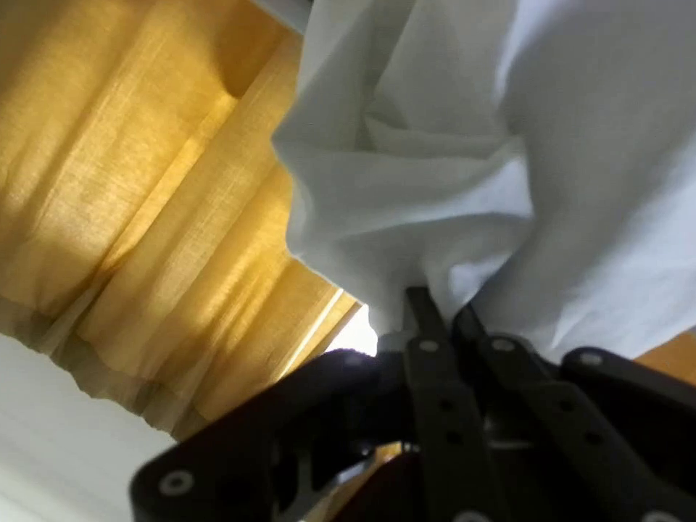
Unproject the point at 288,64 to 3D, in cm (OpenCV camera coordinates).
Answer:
(-11.6, -38.1, 102.7)

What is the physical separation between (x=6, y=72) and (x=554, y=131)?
3.799ft

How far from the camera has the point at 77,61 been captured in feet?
3.31

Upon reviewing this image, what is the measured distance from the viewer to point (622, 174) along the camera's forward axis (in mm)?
147

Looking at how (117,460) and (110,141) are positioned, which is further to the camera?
(117,460)

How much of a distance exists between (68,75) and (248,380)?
691mm

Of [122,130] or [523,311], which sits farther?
[122,130]

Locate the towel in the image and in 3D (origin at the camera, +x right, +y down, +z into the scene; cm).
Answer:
(593, 180), at (6.8, -2.2, 14.9)

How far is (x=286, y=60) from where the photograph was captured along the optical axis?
1.03m

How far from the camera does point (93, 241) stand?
1040mm

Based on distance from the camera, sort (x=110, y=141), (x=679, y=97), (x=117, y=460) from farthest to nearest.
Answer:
(x=117, y=460) → (x=110, y=141) → (x=679, y=97)

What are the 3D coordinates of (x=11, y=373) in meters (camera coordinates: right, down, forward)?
(-0.772, 0.259, 1.200)

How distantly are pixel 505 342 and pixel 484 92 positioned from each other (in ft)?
0.22

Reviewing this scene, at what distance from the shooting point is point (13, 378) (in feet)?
3.94

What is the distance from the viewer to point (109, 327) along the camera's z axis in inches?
42.01

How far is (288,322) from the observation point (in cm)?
107.0

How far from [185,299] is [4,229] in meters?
0.37

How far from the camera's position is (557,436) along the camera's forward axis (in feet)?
0.30
